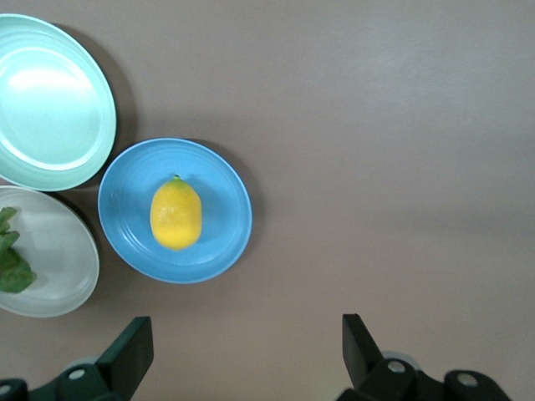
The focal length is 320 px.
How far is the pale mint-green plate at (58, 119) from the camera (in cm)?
36.7
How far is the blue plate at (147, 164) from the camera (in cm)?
39.7
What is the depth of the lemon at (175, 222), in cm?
38.0
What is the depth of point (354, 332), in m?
0.131
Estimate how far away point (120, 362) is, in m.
0.117
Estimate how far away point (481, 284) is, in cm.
45.6
